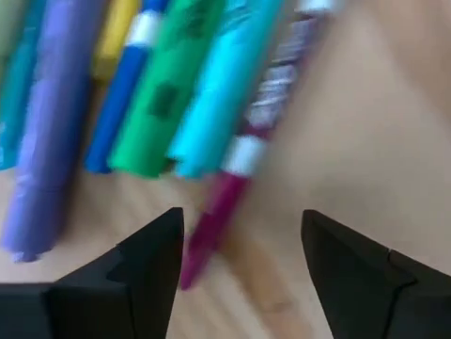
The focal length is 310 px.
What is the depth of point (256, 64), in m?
0.108
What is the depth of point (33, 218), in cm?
10.8
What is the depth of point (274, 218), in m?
0.120
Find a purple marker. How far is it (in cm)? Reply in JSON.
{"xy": [56, 108], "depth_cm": 10.6}
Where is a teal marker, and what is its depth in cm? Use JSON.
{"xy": [242, 38], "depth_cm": 10.4}
